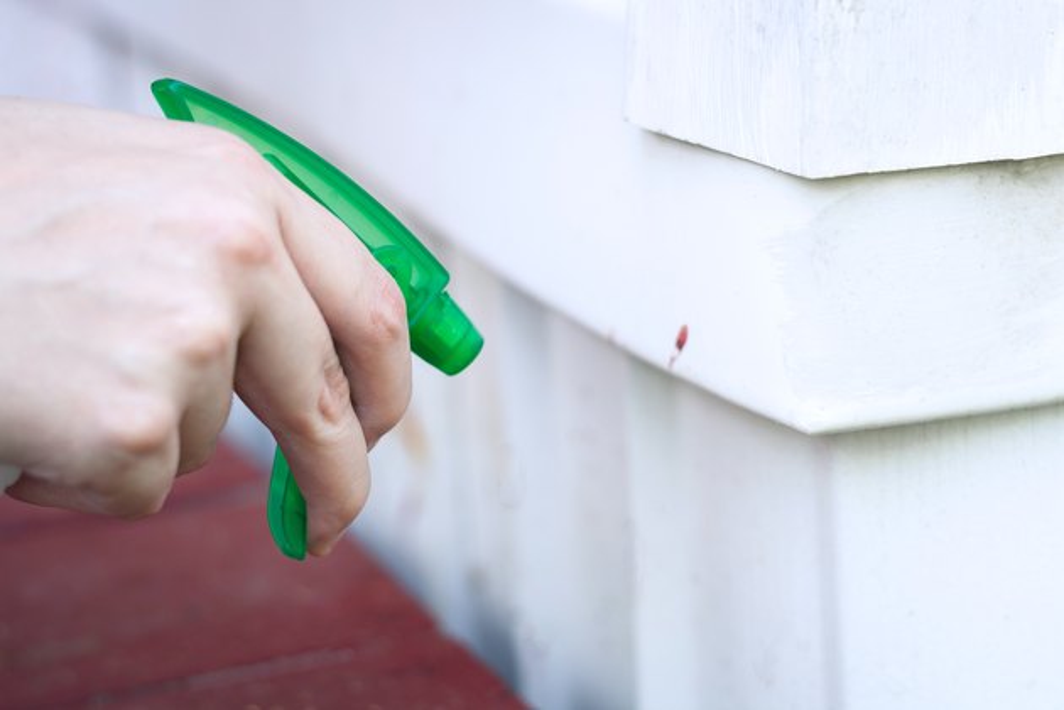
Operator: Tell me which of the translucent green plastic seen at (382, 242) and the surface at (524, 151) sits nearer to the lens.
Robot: The translucent green plastic seen at (382, 242), it seems.
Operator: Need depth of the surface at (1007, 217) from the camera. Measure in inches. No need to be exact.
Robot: 24in.
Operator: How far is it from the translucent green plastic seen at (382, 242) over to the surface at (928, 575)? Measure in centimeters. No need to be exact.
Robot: My estimate is 16cm.
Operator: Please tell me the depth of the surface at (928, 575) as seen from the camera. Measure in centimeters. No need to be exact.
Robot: It's about 65cm away.
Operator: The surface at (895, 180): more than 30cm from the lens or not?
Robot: Yep.
